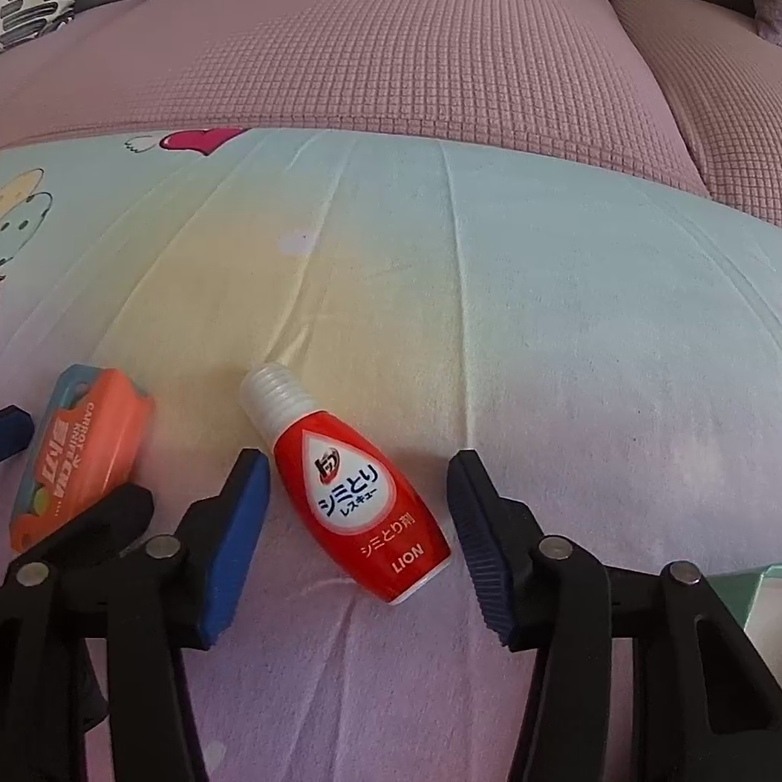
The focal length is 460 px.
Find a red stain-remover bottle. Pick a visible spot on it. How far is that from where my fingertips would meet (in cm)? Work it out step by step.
Where the fingertips would meet: pixel (357, 467), depth ≈ 12.9 cm
Red stain-remover bottle: pixel (355, 502), depth ≈ 10.5 cm
Forward = object depth − fingertip depth = 10.5 − 12.9 = -2.4 cm
Right of the fingertips ≈ -0.1 cm
Down from the fingertips ≈ 0.2 cm
Distance = √(forward² + right² + down²) = √((-2.4)² + (-0.1)² + 0.2²) = 2.4 cm
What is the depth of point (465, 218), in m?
0.165
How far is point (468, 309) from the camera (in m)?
0.144
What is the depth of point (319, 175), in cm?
18.9
